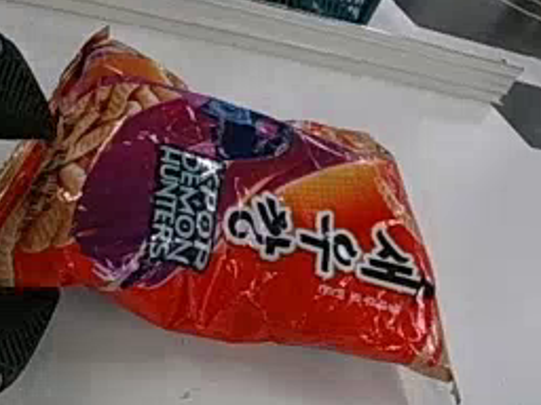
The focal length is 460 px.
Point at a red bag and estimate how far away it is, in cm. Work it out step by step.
Position in the image: (250, 241)
Edges: (197, 335), (248, 108)
Apparent span = sqrt((248 - 197)**2 + (335 - 108)**2) = 233 px
Actual span ~ 10.6 cm
Depth = focal length * actual span / apparent span = 460 * 10.6 / 233 = 20.9 cm
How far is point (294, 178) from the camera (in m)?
0.213
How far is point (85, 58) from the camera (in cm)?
23.2
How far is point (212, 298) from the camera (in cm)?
19.1
